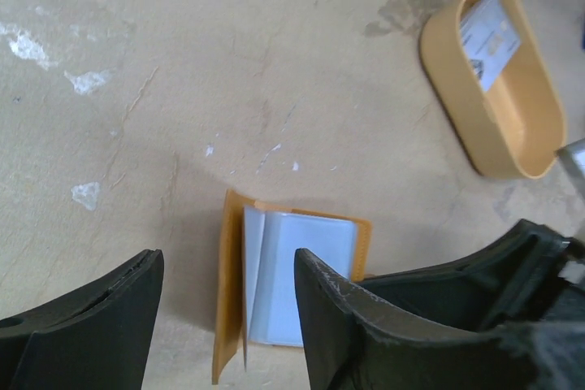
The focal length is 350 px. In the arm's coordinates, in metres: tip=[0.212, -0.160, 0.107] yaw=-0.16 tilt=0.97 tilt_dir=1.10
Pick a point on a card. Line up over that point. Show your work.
Card: pixel (487, 41)
Going straight down, the gripper lands at: (175, 244)
Gap right in the image ~ 0.278 m
Gap up in the image ~ 0.183 m
Image right, in the arm's axes = (cos(yaw), sin(yaw)) = (cos(-0.16), sin(-0.16)) = (0.987, -0.159)
Image up, in the arm's axes = (-sin(yaw), cos(yaw)) = (0.159, 0.987)
Move = gap right * image right + gap up * image up = 0.278 * (0.987, -0.159) + 0.183 * (0.159, 0.987) = (0.303, 0.136) m
New position = tip + move = (0.212, -0.160) + (0.303, 0.136) = (0.515, -0.024) m
Length of the move = sqrt(0.303**2 + 0.136**2) = 0.332 m
Lined up before the move (within 0.02 m)? 0.332 >= 0.02, so no
